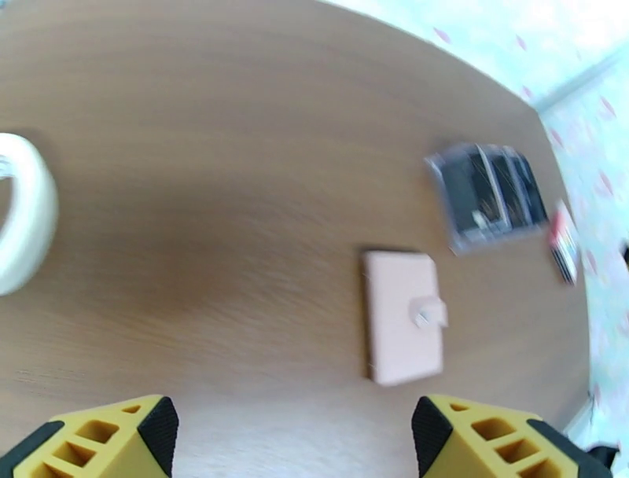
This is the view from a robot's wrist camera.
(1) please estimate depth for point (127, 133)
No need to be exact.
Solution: about 23cm
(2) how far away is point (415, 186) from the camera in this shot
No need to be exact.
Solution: about 32cm
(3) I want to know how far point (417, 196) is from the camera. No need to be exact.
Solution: about 32cm
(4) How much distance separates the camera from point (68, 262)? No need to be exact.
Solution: about 19cm
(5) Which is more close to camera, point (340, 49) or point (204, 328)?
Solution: point (204, 328)
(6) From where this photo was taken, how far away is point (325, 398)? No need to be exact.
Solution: about 23cm
